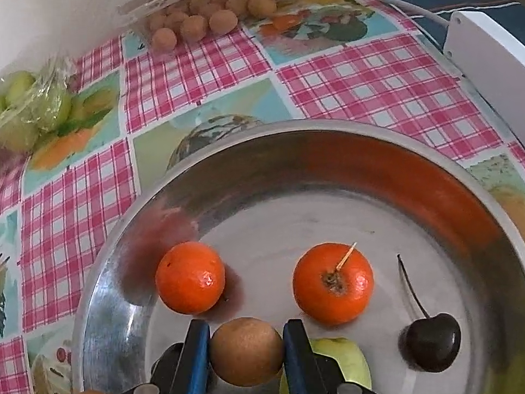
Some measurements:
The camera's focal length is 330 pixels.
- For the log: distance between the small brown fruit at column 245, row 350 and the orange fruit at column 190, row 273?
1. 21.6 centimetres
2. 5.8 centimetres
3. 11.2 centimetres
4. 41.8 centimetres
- 2
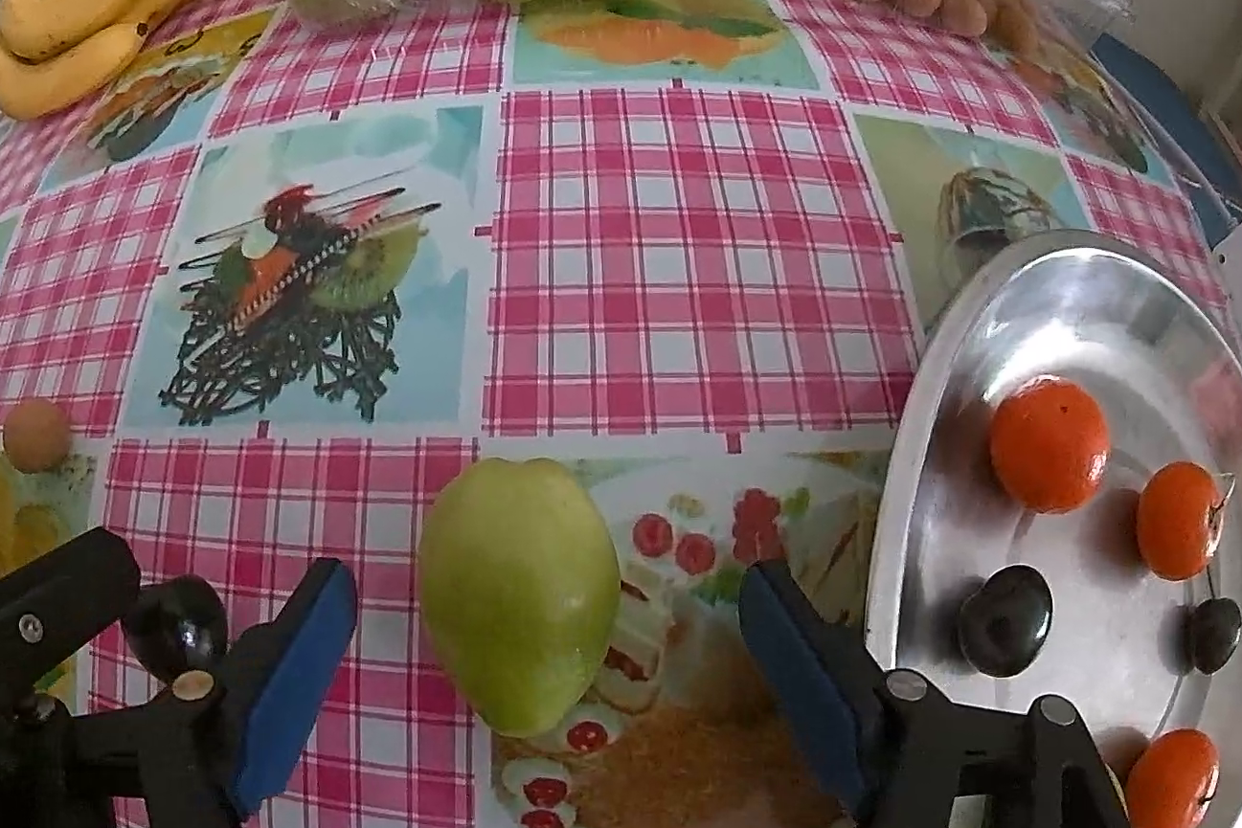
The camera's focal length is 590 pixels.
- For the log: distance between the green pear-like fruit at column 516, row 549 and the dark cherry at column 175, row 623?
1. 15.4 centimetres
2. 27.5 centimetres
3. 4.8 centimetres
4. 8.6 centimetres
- 4
